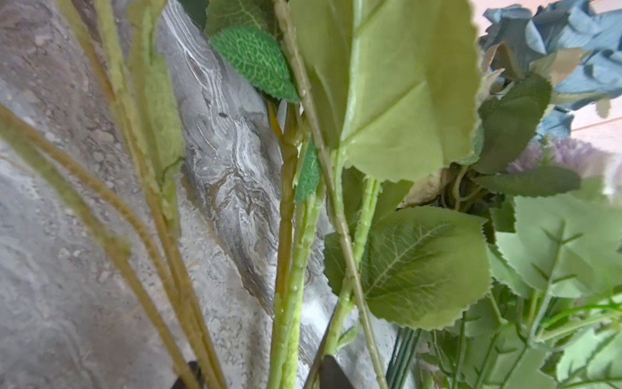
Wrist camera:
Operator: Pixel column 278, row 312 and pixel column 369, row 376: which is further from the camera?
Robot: pixel column 369, row 376
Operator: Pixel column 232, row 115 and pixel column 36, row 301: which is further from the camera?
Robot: pixel column 232, row 115
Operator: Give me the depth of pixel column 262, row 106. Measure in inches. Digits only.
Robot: 6.6
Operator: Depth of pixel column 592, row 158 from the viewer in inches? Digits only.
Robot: 6.8
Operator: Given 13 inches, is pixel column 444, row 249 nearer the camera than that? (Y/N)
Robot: Y.
